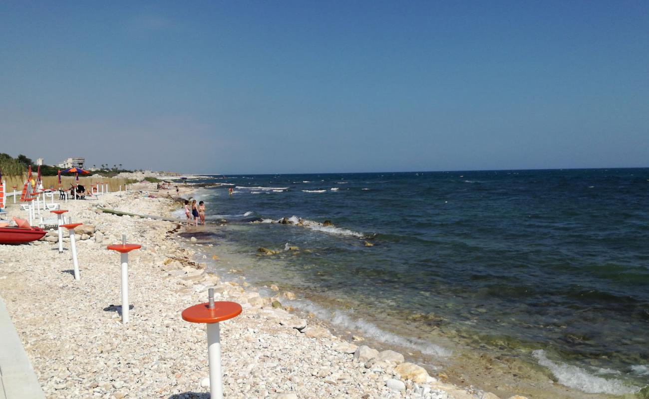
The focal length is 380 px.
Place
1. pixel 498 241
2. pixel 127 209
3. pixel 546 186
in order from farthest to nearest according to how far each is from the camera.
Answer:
pixel 546 186 → pixel 127 209 → pixel 498 241

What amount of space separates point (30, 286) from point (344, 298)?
715 centimetres

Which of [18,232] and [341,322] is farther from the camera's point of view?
[18,232]

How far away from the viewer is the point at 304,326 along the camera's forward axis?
23.7 ft

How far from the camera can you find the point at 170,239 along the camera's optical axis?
1808 cm

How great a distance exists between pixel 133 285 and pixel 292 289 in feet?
13.3

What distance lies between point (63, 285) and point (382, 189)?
55.5 m

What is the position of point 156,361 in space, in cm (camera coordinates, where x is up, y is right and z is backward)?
(-220, -227, -518)

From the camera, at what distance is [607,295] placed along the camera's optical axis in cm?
1014

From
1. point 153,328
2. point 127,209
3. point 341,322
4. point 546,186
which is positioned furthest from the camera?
point 546,186

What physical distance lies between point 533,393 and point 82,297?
837 centimetres

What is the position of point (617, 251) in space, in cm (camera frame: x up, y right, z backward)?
(-205, 1165, -1523)

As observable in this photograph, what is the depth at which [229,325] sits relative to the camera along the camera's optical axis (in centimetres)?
673

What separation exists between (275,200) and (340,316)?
37.1 meters

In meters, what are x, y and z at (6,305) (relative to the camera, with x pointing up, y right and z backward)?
(-1.94, -5.78, -6.98)

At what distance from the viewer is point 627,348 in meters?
7.20

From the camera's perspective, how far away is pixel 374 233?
66.8 feet

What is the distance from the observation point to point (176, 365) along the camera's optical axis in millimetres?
5117

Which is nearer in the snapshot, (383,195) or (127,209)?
(127,209)

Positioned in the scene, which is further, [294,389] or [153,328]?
[153,328]

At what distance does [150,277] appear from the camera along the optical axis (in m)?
10.0

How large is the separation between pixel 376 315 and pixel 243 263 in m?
6.58

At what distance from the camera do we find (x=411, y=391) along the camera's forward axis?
4.90 meters
